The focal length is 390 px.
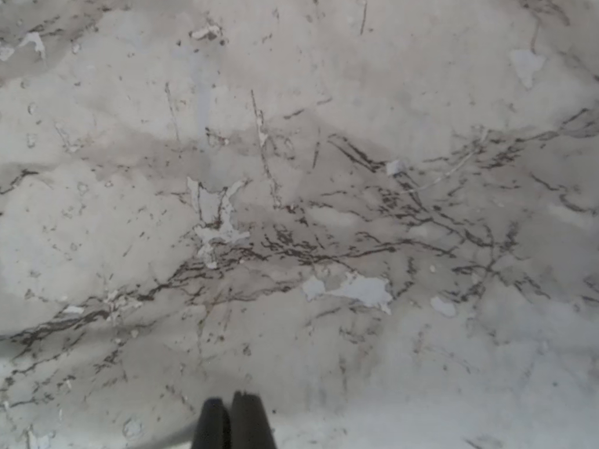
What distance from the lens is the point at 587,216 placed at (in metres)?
0.178

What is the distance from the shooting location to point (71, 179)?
12.0cm

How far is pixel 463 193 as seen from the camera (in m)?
0.163

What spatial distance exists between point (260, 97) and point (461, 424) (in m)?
0.131

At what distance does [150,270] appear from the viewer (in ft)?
0.415

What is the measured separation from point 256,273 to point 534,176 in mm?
115

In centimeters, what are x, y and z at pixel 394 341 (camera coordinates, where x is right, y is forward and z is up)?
(3.2, 15.1, -3.9)

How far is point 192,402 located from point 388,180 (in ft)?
0.333

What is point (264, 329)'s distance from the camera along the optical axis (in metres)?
0.137

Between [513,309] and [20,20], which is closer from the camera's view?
[20,20]

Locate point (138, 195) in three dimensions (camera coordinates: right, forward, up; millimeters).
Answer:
(-56, 126, 9)

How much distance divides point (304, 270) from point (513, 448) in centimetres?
9.6

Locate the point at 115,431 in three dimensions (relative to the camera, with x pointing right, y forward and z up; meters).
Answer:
(-0.060, 0.121, -0.063)

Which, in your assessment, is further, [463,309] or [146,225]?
[463,309]

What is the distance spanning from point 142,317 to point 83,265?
0.026 m

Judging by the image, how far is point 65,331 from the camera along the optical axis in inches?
4.62

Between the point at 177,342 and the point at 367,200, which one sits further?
the point at 367,200

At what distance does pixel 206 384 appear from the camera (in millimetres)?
131

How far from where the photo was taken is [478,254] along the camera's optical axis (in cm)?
16.3

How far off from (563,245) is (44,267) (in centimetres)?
19.2

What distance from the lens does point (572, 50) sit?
18.1cm
